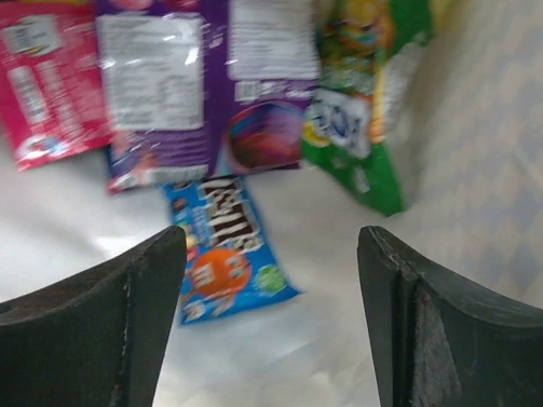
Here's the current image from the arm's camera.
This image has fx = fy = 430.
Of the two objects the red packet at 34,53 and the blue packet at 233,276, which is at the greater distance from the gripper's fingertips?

The red packet

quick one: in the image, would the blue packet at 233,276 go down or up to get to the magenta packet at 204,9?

Up

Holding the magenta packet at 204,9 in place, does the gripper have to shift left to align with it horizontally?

Yep

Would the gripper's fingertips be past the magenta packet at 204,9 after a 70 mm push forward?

Nope

